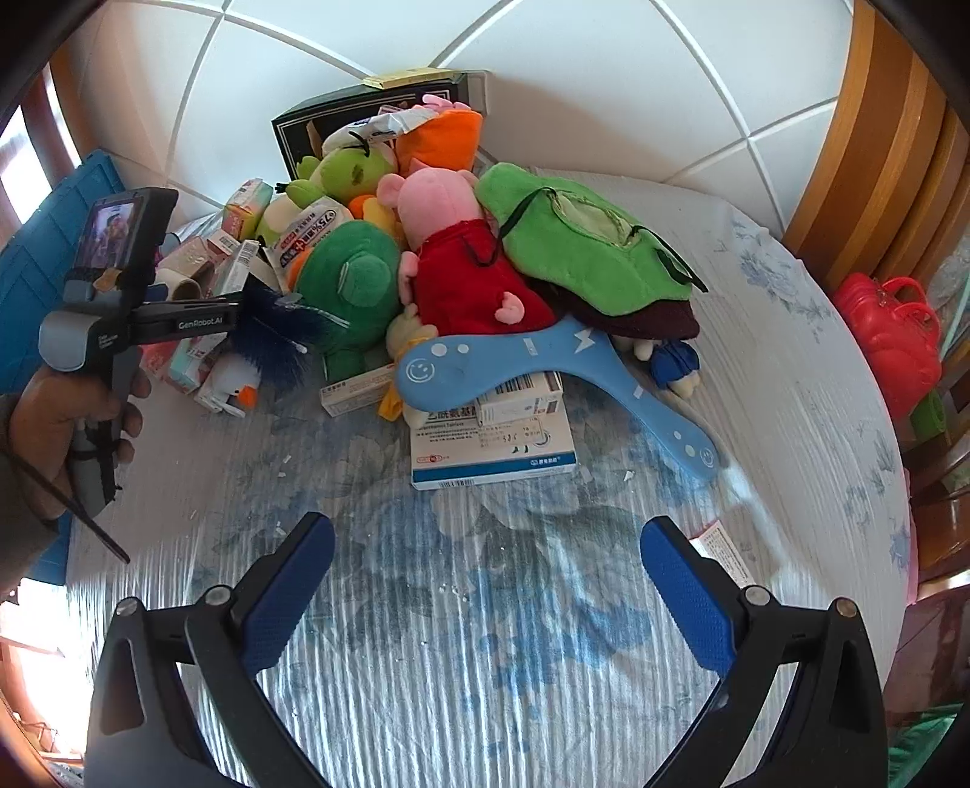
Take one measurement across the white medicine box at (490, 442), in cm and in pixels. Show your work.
Actual span ~ 12.3 cm
Edges: (411, 451), (570, 434)
Span in pixels = sqrt((570 - 411)**2 + (451 - 434)**2) = 160 px
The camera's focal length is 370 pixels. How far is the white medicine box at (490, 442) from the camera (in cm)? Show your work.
Depth = focal length * actual span / span in pixels = 370 * 12.3 / 160 = 28.4 cm
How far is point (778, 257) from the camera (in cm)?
42.7
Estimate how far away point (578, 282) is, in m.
0.280
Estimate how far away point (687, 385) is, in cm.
30.0
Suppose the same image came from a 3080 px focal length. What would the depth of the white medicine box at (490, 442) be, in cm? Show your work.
Depth = focal length * actual span / span in pixels = 3080 * 12.3 / 160 = 236.8 cm
